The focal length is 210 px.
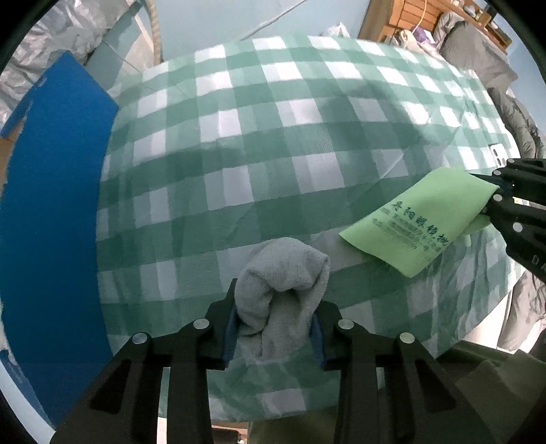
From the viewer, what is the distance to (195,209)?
0.146 m

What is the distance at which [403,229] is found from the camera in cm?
12.8

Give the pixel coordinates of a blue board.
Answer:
(51,212)

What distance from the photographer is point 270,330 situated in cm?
8.7

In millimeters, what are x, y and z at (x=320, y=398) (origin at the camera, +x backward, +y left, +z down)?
(-127, -40, 138)

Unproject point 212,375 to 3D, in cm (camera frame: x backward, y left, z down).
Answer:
(-13.0, 4.7, 11.4)

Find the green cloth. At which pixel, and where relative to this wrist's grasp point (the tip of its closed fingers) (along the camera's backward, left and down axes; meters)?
[419,222], offset (0.005, -0.109, -0.040)

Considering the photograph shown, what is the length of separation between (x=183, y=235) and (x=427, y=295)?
20.6 centimetres

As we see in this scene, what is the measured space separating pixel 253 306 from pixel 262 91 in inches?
6.86

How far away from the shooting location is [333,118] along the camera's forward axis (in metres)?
0.156

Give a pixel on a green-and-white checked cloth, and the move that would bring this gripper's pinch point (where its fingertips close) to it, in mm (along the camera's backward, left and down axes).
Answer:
[259,143], offset (-22, 9, -101)

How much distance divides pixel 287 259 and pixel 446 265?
0.164 meters

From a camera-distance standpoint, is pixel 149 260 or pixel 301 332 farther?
pixel 149 260

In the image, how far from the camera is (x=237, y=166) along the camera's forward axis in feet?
0.493

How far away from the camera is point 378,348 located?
0.064 meters

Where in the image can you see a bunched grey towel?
(285, 283)

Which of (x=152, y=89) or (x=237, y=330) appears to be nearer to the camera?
(x=237, y=330)

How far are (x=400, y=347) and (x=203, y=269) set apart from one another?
5.03 inches

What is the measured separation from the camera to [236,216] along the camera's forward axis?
14.6 centimetres

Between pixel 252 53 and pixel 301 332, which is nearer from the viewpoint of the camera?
pixel 301 332

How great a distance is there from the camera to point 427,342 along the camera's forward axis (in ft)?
0.430
